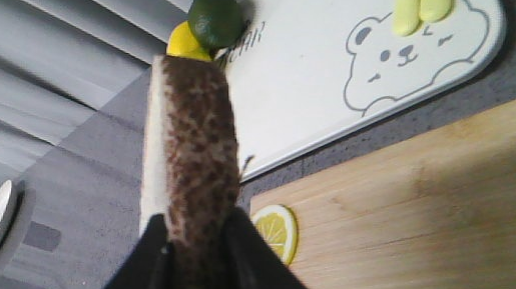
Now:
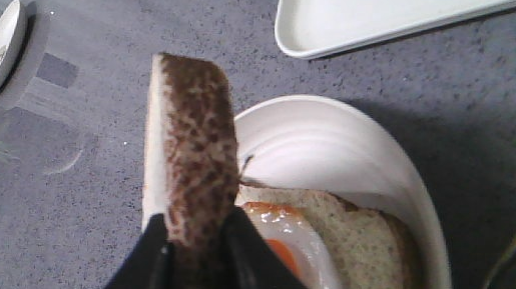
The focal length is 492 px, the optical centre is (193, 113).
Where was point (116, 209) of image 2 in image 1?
out of view
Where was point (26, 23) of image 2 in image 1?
[16, 198]
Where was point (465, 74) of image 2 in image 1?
hidden
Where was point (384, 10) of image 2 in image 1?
hidden
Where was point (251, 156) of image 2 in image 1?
hidden
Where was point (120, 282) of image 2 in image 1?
on the gripper
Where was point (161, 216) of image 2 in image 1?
on the gripper
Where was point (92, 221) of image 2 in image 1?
out of view
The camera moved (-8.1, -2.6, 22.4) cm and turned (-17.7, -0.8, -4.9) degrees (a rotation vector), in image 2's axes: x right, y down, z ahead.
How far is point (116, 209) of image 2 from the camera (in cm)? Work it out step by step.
Same point in image 1: out of view, so can't triangulate
Estimated depth ≈ 41.7 cm
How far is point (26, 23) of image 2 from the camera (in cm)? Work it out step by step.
Same point in image 1: (16, 198)
Lens distortion: small
Without the rotation = (16, 198) rotated by (17.7, 0.8, 4.9) degrees = (24, 30)
Parallax in y = 30 − 23 = 7 px, too small to triangulate
Estimated depth ≈ 92.9 cm
